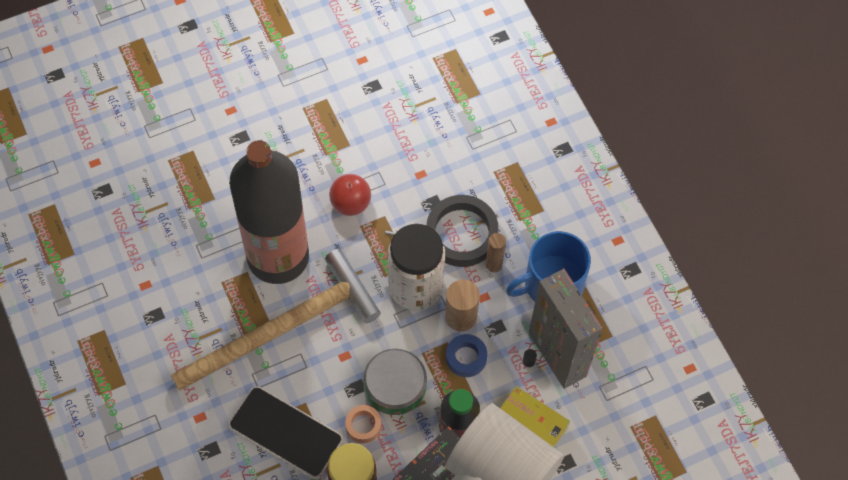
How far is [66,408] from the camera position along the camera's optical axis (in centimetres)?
199.0

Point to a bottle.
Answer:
[458,411]

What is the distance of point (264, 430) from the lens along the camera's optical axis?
6.472 ft

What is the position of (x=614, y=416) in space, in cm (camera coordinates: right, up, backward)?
(25.6, -23.7, -199.6)

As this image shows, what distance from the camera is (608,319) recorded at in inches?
80.88

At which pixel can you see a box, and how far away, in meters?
(564, 328), 1.874 meters

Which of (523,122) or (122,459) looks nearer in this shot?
(122,459)

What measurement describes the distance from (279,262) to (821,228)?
1.520 m

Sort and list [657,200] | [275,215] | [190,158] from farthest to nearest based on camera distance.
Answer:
1. [657,200]
2. [190,158]
3. [275,215]

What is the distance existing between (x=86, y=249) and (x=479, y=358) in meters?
0.575

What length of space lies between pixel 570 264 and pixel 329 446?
1.394 ft

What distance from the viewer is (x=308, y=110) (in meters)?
2.186

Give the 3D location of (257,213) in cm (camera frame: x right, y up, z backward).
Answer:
(-20.9, 3.3, -186.5)

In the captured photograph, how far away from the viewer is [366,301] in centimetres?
203.2

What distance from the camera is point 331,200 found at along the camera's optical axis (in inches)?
82.14

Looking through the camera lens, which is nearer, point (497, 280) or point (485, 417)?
point (485, 417)

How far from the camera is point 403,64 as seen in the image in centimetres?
222.2

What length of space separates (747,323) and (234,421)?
139.3 centimetres

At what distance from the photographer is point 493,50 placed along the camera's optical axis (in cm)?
223.4
